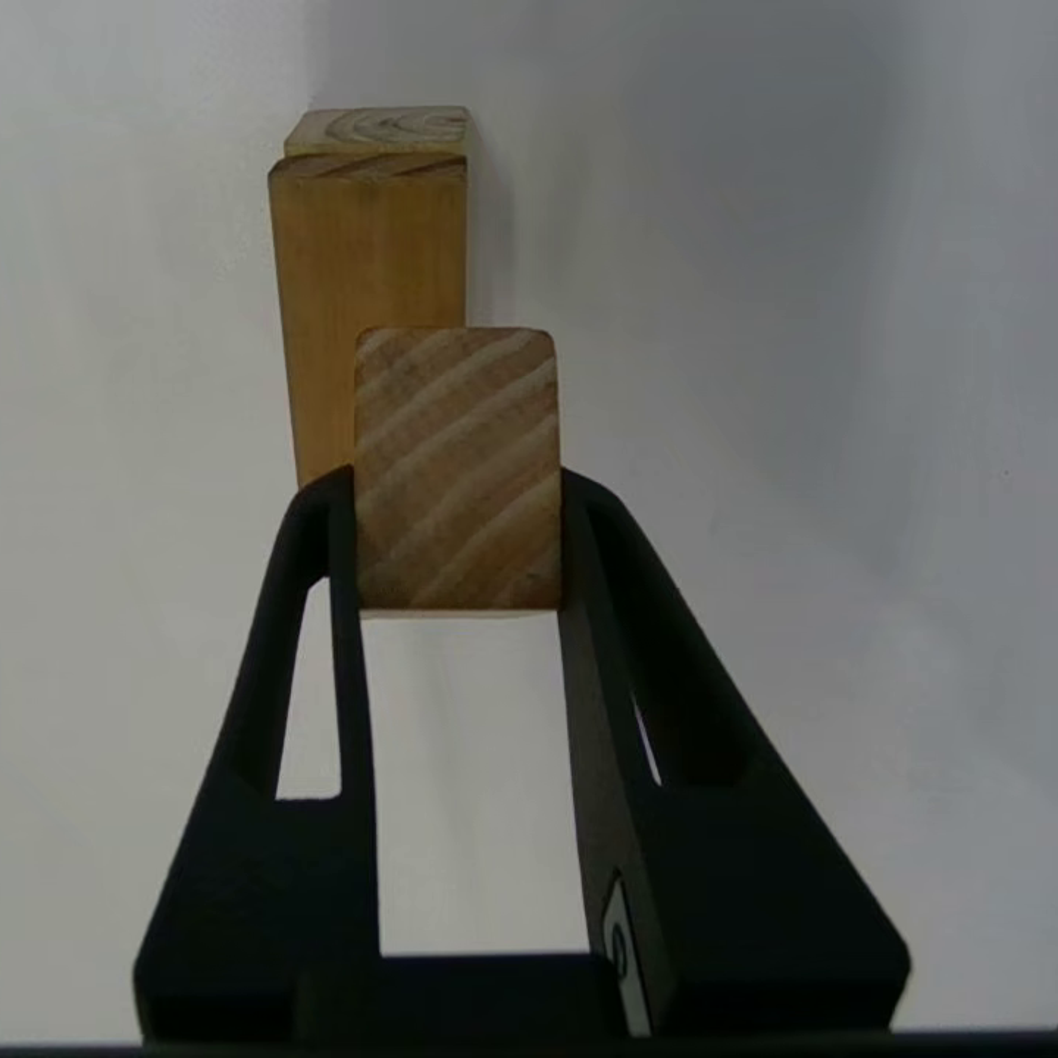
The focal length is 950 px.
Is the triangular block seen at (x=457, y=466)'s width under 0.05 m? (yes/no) yes
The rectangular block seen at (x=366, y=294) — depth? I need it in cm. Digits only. 14.6
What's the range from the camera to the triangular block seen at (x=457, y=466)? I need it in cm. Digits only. 11.3
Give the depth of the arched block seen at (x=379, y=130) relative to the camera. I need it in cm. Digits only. 15.7
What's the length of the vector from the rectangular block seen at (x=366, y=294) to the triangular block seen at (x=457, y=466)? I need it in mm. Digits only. 45
